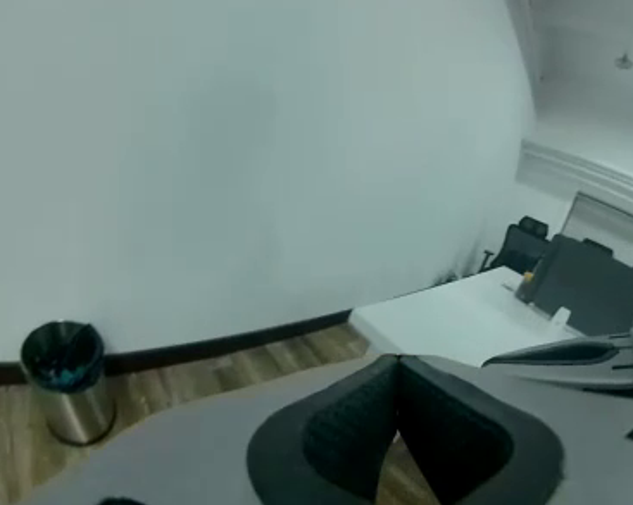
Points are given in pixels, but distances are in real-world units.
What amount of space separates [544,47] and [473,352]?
13.051 feet

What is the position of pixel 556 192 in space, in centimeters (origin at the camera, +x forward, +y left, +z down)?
(243.7, -313.4, -77.4)

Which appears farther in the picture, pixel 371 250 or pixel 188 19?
pixel 371 250

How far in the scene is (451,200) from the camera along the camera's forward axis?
1.801m

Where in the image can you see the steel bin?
(68, 378)

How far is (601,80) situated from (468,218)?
9.182 ft

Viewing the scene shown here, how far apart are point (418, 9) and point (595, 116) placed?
3149 mm

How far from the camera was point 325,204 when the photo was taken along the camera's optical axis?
1.135 metres

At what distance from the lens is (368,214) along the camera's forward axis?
1.338 meters

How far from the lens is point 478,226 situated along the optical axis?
7.949 ft

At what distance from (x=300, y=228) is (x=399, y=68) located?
851mm

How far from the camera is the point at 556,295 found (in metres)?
0.545

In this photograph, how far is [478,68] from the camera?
126.2cm

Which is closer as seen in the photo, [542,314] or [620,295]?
[620,295]

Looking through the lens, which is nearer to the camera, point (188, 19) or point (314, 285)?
point (188, 19)

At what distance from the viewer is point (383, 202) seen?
53.74 inches

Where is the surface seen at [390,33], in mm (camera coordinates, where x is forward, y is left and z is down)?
(847, -255, -922)

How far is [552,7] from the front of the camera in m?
1.236
